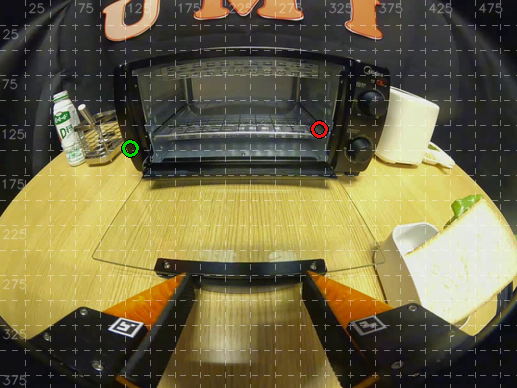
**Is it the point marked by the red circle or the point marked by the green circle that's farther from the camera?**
the point marked by the red circle

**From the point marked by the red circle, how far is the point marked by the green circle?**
26.4 cm

